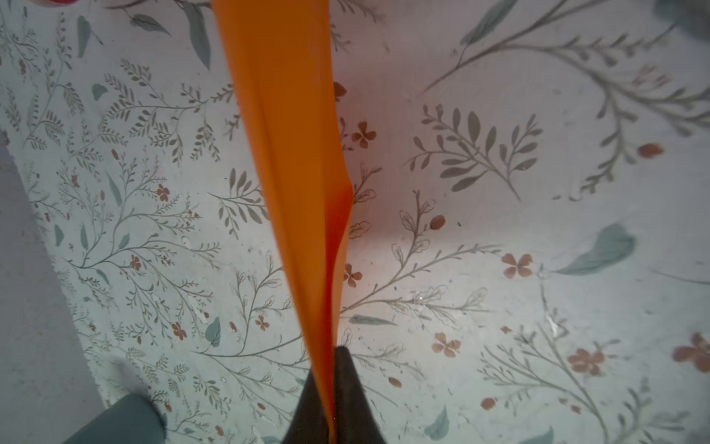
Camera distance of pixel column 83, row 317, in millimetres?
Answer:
About 320 millimetres
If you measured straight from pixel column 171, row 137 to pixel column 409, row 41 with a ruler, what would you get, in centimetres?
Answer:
About 17.2 centimetres
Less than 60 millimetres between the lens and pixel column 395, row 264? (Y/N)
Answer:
N
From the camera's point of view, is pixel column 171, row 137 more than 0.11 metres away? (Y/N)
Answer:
Y
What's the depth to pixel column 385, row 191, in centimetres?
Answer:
About 13.1 centimetres
